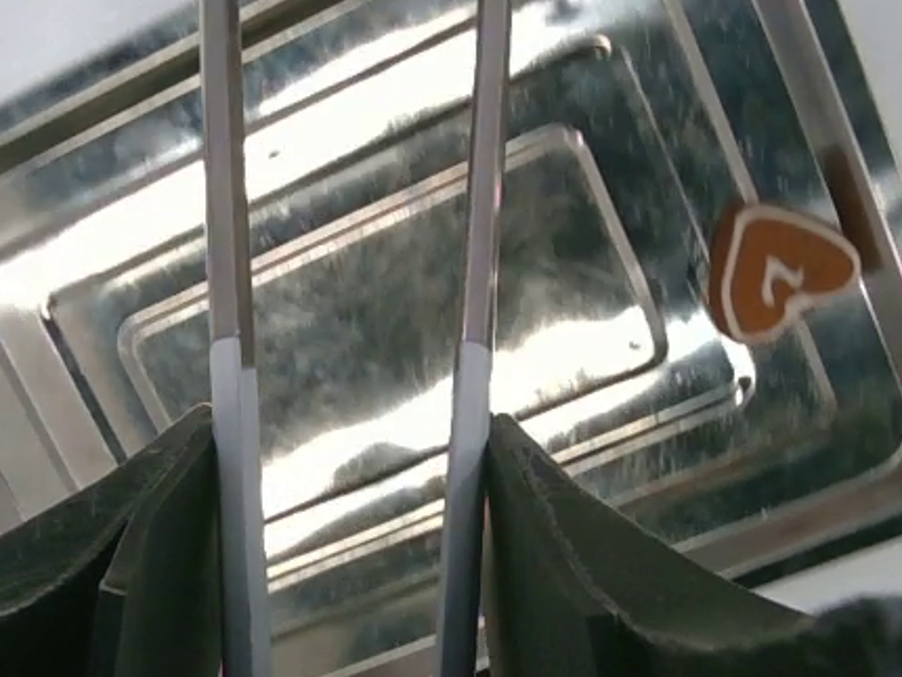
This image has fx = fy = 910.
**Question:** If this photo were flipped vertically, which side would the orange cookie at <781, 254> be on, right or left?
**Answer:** Right

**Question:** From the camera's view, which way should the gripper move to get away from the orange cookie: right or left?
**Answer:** Left

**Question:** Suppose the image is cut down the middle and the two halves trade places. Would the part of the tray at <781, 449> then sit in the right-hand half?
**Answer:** No

